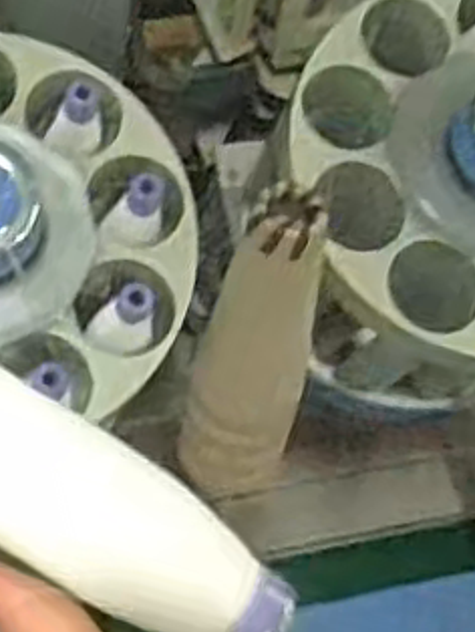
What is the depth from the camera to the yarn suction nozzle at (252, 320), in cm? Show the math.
Edge pixels: (296, 184), (216, 497)
Actual size across the line of sight ≈ 19.5 cm
Apparent size = sqrt((296 - 216)^2 + (497 - 184)^2) = 323 px
Focal length ≈ 1160 px
Distance = focal length * actual size / apparent size = 1160 * 19.5 / 323 = 70.0 cm
